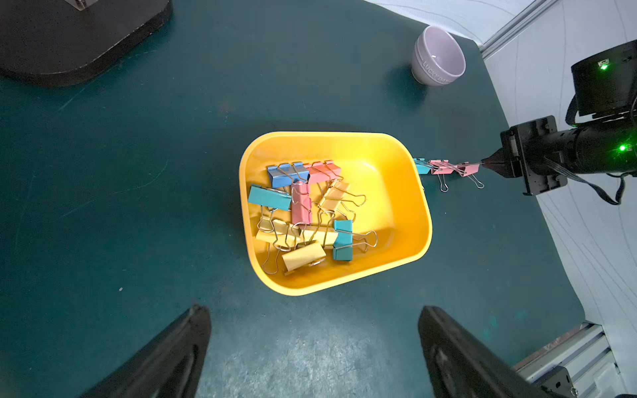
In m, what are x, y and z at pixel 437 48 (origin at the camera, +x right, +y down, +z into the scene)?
(0.253, -0.280, 0.462)

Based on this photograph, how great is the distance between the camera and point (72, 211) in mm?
213

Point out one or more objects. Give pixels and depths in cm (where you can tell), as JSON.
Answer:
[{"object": "yellow storage box", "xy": [424, 221], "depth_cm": 30.5}, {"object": "lilac bowl", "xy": [437, 55]}]

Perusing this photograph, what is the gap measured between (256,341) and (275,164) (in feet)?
0.639

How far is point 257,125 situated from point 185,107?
0.292ft

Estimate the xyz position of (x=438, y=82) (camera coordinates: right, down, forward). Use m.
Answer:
(0.239, -0.202, 0.435)

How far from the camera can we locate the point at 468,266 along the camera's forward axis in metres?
0.391

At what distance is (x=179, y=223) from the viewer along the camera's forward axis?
0.244m

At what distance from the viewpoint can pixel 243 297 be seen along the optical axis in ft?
0.816

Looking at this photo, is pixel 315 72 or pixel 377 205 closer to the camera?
pixel 377 205

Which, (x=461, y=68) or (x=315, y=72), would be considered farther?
(x=461, y=68)

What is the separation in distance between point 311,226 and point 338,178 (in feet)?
0.267

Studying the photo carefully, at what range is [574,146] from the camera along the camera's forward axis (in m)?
0.270

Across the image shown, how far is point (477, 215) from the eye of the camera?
43.4cm

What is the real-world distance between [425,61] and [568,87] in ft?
1.282

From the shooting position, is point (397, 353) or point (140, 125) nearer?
point (140, 125)

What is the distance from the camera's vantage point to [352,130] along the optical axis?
1.219ft

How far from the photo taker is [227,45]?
0.325m
